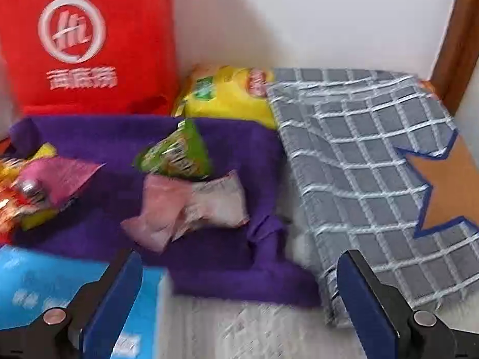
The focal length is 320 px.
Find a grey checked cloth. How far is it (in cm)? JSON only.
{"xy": [342, 121], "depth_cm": 39.5}
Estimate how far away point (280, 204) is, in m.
0.344
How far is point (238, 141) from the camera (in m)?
0.377
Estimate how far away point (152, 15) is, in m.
0.294
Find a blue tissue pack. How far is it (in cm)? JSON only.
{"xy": [28, 283], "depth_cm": 19.2}
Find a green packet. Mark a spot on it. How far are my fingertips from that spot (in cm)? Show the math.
Where the fingertips would meet: pixel (242, 257), depth ~ 12.9 cm
Green packet: pixel (180, 156), depth ~ 32.7 cm
Ahead = object depth - fingertip depth = 32.7 - 12.9 = 19.8 cm
Right of the fingertips ~ -6.3 cm
Down from the fingertips ~ -5.1 cm
Distance = sqrt(ahead**2 + right**2 + down**2) = sqrt(19.8**2 + (-6.3)**2 + (-5.1)**2) = 21.4 cm
